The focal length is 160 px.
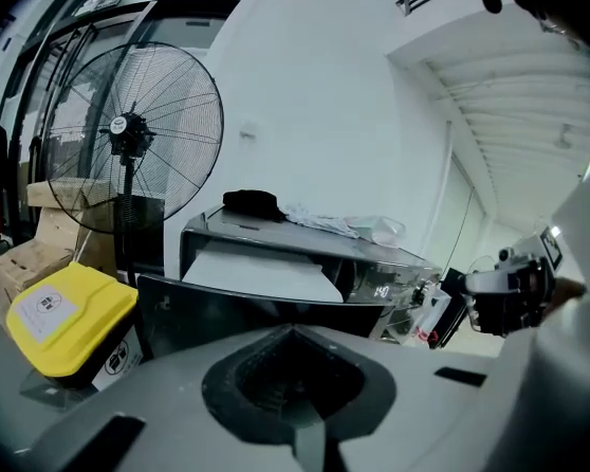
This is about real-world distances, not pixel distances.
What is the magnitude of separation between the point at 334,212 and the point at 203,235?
38.46 inches

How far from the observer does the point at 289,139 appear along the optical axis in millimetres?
849

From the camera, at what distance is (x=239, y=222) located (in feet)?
0.906

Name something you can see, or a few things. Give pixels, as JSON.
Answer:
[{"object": "big fan", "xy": [127, 130]}]

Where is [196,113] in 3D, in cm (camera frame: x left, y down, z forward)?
(40.6, -51.6, 50.8)

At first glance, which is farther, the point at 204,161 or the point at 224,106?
the point at 224,106

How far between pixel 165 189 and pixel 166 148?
19.2 centimetres

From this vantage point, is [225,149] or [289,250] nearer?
[289,250]

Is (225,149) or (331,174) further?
(331,174)

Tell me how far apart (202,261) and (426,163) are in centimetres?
192.9

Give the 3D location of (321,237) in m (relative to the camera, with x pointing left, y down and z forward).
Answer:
(-0.053, 0.003, 0.312)

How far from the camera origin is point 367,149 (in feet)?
3.313

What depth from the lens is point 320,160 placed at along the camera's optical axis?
936mm

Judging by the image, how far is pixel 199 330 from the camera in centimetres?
10.6

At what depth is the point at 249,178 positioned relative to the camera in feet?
2.775

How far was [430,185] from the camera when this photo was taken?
1.352 meters

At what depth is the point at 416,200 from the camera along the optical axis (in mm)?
1314

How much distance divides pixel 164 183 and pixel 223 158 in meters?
0.332
